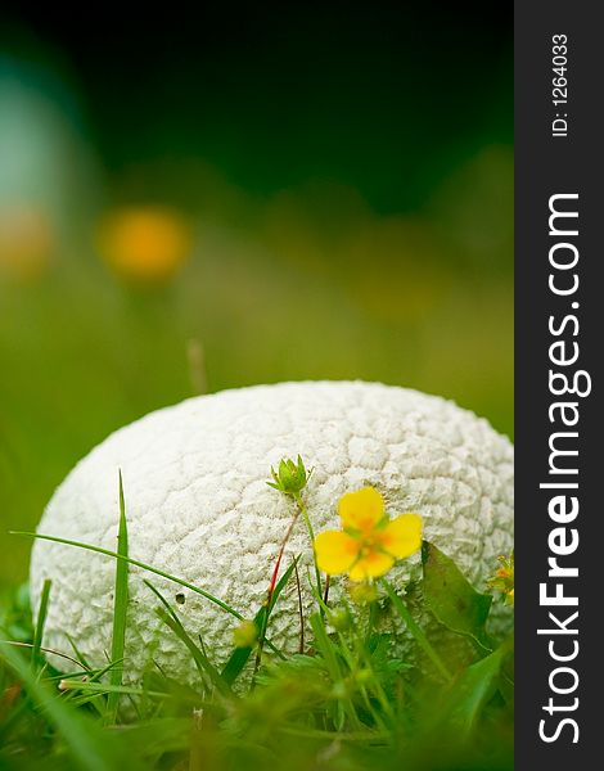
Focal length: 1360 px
Actual length of the mushroom cap, please. Around 2.5 inches.
Can I get the width of the yellow flower at x=366, y=537? Around 0.5 inches.
the depth at the yellow flower at x=366, y=537? Around 5.9 inches.
